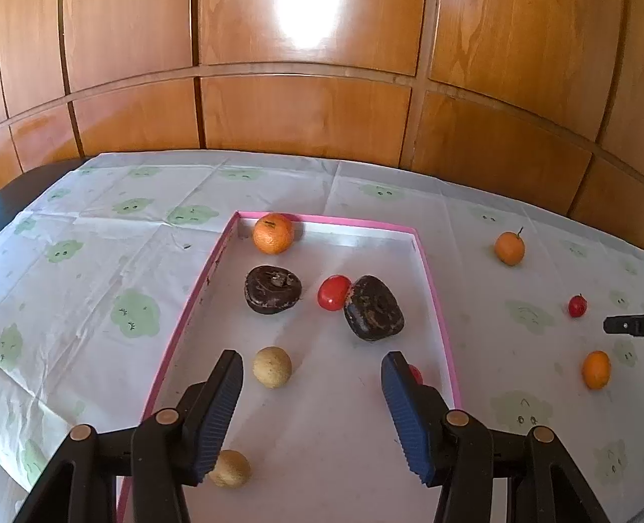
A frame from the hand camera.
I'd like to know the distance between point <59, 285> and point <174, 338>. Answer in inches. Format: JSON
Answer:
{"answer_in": 8.1}
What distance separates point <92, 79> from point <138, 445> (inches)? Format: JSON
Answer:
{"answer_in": 29.3}
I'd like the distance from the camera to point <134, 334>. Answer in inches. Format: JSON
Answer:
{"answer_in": 8.6}
